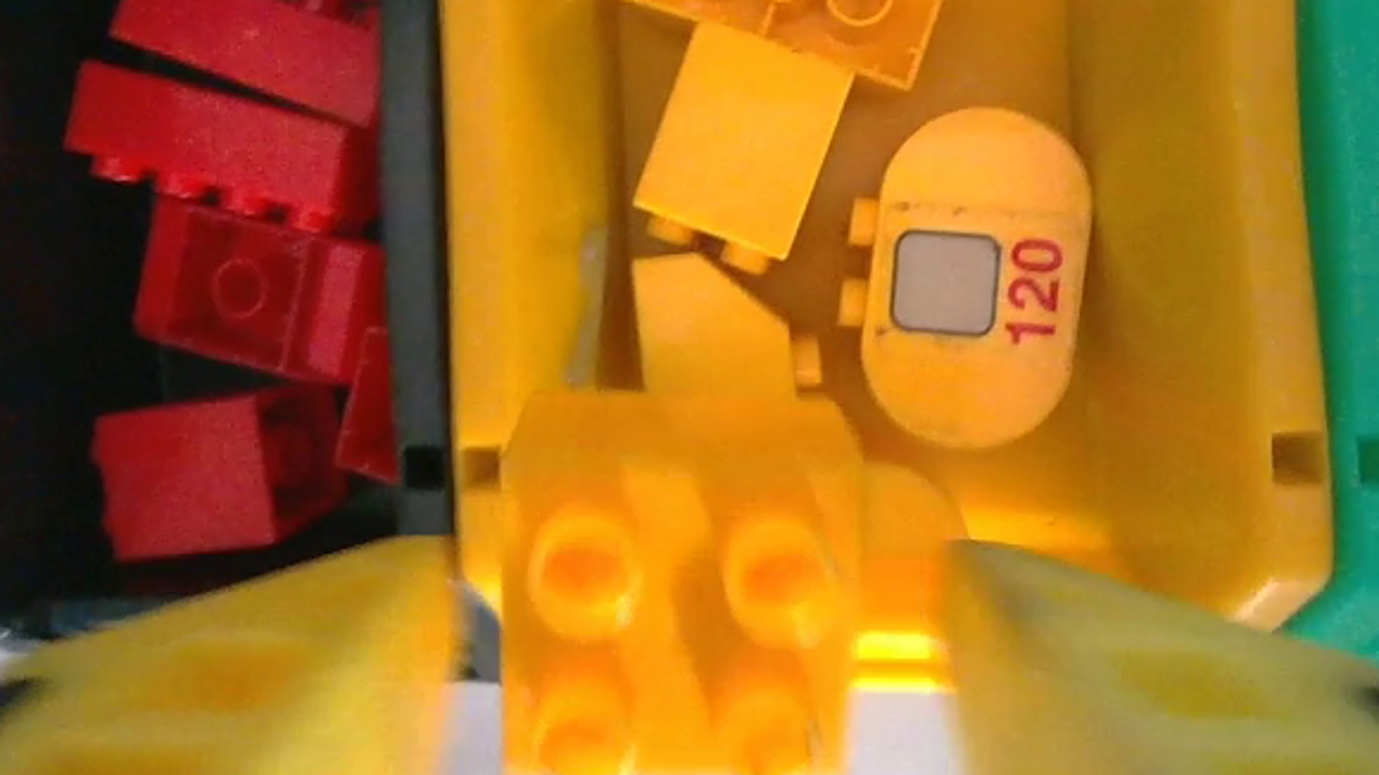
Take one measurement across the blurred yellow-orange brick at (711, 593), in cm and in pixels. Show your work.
True size ≈ 3.4 cm
Endpoints: (503, 591), (857, 596)
Apparent size = √((857 − 503)² + (596 − 591)²) = 354 px
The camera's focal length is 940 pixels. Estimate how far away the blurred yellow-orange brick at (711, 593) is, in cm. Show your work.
Distance = focal length × true size ÷ apparent size = 940 × 3.4 ÷ 354 = 9.0 cm
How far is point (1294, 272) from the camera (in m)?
0.126
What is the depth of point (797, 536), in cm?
8.4
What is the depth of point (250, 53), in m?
0.194
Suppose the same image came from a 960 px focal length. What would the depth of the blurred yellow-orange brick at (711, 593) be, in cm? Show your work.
Distance = focal length × true size ÷ apparent size = 960 × 3.4 ÷ 354 = 9.2 cm
